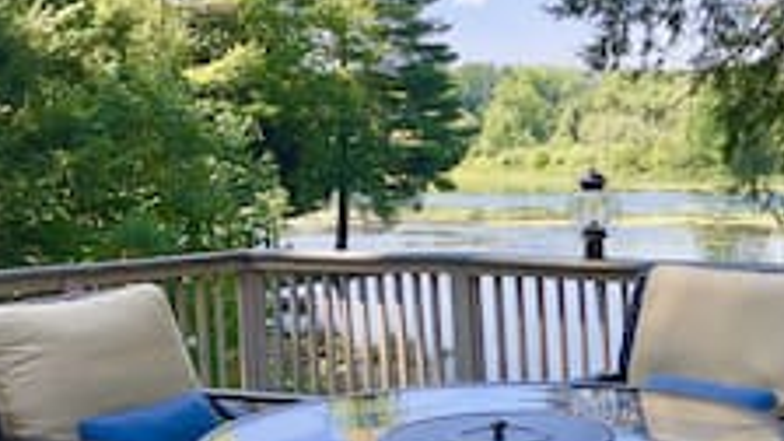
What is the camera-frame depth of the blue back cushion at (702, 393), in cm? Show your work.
Opposite edges: (642, 383), (778, 402)
True size across the view ≈ 37.5 cm
Apparent size = √((778 − 642)² + (402 − 383)²) = 137 px
Focal length ≈ 1410 px
Depth = focal length × true size / apparent size = 1410 × 37.5 / 137 = 385.9 cm
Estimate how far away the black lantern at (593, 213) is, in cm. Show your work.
Opposite edges: (593, 167), (593, 260)
True size across the view ≈ 35.9 cm
Apparent size = 260 − 167 = 93 px
Depth = focal length × true size / apparent size = 1410 × 35.9 / 93 = 544.3 cm
